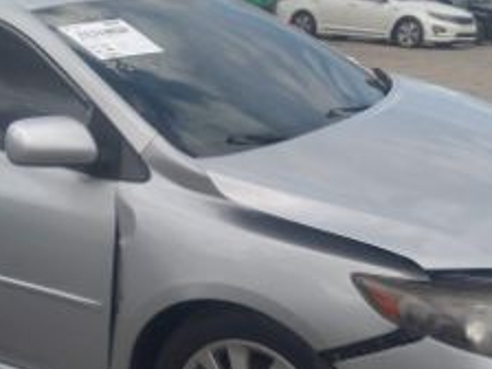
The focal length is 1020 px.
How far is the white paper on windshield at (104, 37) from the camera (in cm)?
358.0
